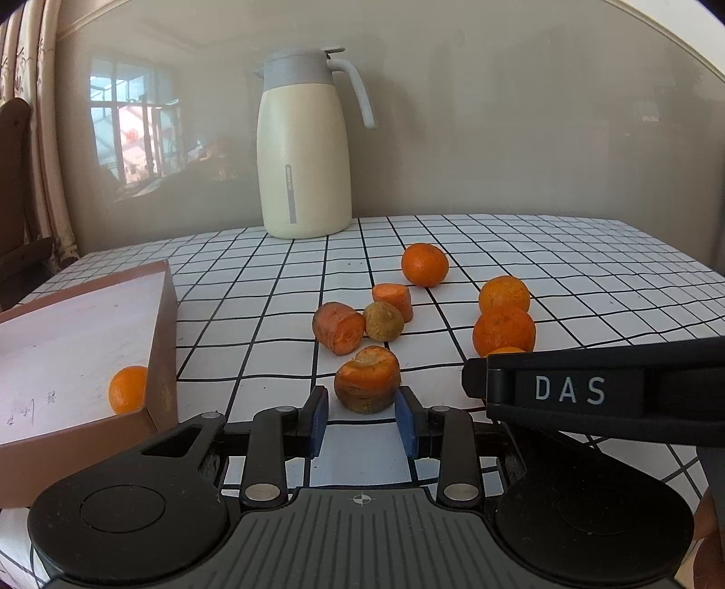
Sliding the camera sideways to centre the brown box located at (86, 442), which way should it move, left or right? left
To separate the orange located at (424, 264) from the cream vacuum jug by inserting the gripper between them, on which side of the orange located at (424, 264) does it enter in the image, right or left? left
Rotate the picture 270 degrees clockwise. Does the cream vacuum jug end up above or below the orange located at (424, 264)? below
